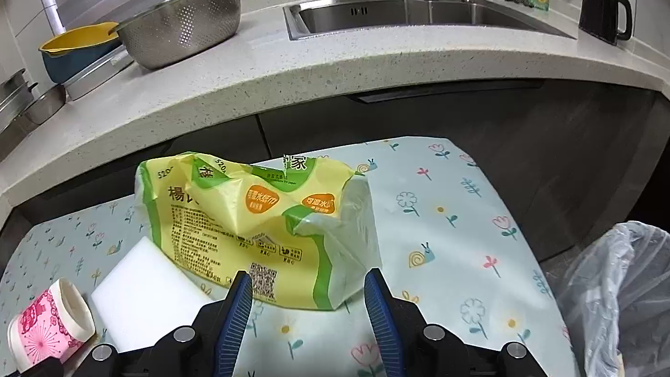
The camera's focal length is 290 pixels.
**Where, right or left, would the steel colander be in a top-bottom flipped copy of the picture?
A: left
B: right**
A

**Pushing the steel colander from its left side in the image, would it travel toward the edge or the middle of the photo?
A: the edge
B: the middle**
B

